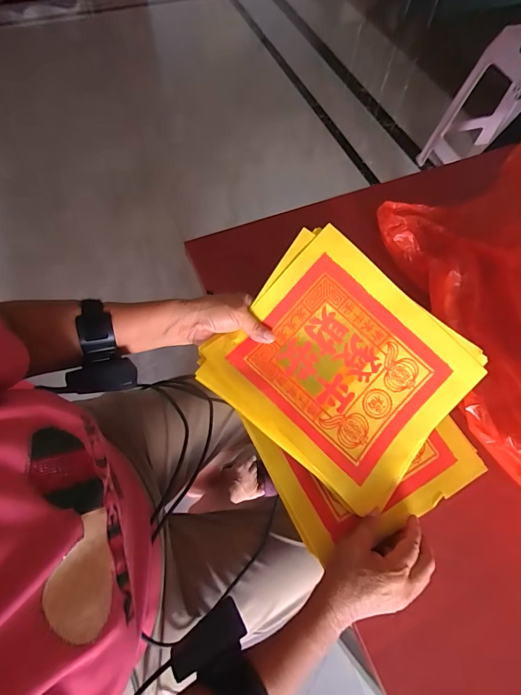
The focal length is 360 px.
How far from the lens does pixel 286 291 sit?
17.25 inches

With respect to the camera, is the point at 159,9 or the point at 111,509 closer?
the point at 111,509

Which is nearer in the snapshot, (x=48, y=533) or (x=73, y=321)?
(x=48, y=533)

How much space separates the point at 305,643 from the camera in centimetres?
31.8

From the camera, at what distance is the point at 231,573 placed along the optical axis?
438 mm

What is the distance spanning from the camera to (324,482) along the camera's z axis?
0.395 meters

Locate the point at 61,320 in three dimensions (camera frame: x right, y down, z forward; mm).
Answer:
(-212, -28, 381)

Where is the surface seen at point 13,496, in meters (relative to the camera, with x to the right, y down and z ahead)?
(-0.151, 0.091, 0.219)

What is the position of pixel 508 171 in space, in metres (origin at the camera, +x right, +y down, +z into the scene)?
(0.391, -0.277, 0.564)

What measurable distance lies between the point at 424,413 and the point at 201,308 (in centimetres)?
29.2

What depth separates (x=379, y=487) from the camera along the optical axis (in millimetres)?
401

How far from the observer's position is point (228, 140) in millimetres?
2149

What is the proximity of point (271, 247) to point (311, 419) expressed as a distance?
1.099 feet

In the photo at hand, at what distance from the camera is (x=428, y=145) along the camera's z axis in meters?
1.437

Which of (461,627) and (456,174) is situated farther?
(456,174)

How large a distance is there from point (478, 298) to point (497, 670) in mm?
418

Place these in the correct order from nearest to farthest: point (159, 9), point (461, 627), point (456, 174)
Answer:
point (461, 627)
point (456, 174)
point (159, 9)

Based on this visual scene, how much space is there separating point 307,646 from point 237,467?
21.29 inches

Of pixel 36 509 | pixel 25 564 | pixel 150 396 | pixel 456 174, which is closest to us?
pixel 25 564

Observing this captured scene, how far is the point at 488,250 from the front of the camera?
0.501 m

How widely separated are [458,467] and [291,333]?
257 mm

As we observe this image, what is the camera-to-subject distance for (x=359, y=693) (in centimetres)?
80.3

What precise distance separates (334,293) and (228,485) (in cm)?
56.3
